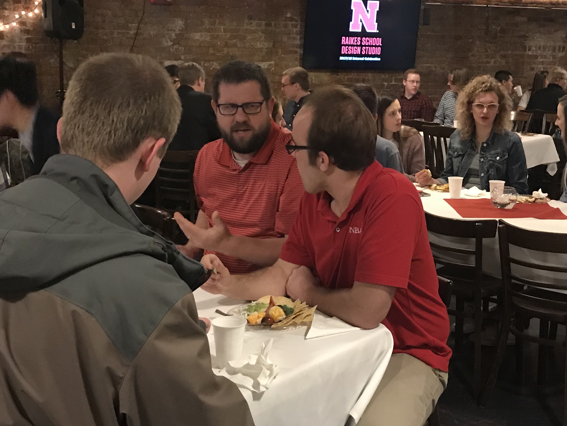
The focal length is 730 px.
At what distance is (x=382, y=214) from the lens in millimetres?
2167

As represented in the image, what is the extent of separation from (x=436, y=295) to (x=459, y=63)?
10.6 metres

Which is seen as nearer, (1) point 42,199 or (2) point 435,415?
(1) point 42,199

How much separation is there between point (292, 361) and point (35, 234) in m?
0.83

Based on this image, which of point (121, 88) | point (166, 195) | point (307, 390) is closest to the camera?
point (121, 88)

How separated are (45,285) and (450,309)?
9.32 ft

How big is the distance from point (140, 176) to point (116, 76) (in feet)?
0.69

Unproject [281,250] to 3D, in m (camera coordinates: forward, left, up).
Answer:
(2.55, 0.00, -0.13)

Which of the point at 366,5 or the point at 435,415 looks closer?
the point at 435,415

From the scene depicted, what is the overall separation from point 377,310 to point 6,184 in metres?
2.33

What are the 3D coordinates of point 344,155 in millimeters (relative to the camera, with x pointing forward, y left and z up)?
(2202, -184, 173)

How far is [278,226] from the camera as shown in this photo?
9.49 feet

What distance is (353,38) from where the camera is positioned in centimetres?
1117

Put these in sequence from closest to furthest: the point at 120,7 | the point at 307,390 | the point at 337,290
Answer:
the point at 307,390
the point at 337,290
the point at 120,7

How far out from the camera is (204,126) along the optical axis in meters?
5.87

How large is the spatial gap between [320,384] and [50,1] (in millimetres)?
7733

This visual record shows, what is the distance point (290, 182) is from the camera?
9.45 feet

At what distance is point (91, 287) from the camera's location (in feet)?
4.12

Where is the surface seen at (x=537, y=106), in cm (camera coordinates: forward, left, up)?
(970, -343, 144)

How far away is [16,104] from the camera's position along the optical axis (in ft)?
11.7

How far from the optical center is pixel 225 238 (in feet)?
8.69

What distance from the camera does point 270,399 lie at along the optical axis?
1754mm

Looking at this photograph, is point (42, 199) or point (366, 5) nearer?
point (42, 199)
